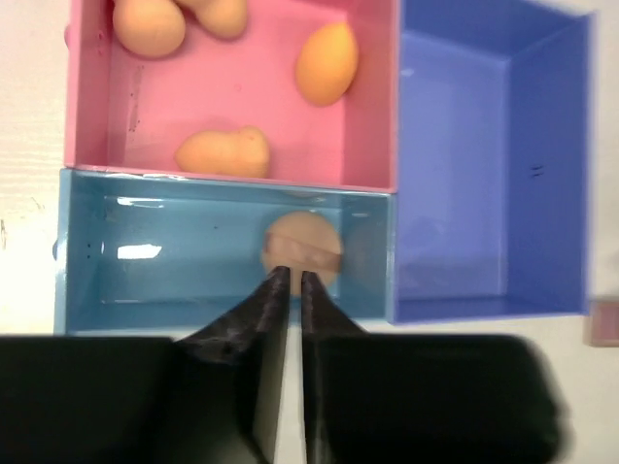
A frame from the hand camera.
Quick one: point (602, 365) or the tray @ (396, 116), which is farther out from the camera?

point (602, 365)

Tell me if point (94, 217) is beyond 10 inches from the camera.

no

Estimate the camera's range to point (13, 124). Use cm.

approximately 21.8 centimetres

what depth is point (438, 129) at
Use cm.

approximately 31.9 centimetres

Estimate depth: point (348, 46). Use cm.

approximately 24.3 centimetres

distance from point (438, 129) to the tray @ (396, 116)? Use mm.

approximately 112 millimetres

